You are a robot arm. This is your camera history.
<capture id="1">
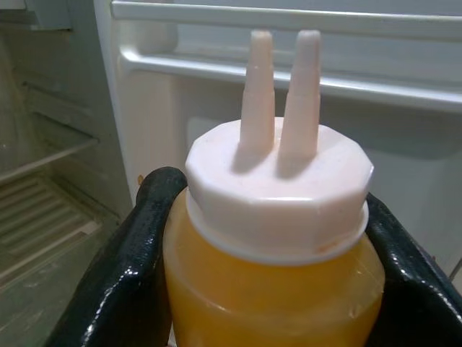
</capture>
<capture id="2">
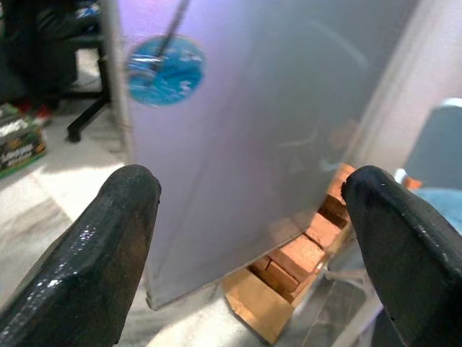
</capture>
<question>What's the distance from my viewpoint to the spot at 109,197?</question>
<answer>0.072 m</answer>
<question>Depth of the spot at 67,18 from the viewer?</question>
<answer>0.974 m</answer>
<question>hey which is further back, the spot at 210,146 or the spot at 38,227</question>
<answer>the spot at 38,227</answer>
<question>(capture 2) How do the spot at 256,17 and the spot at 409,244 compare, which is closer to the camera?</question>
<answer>the spot at 409,244</answer>
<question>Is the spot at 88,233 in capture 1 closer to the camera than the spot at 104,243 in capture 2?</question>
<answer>no</answer>
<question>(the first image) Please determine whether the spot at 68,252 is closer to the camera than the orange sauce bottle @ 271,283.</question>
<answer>no</answer>
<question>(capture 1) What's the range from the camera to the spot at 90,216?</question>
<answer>0.596 m</answer>
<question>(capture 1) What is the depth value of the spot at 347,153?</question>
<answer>0.063 m</answer>
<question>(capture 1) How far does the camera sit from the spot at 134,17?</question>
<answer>0.255 m</answer>
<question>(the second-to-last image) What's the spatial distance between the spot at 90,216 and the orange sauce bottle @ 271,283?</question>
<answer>0.620 m</answer>
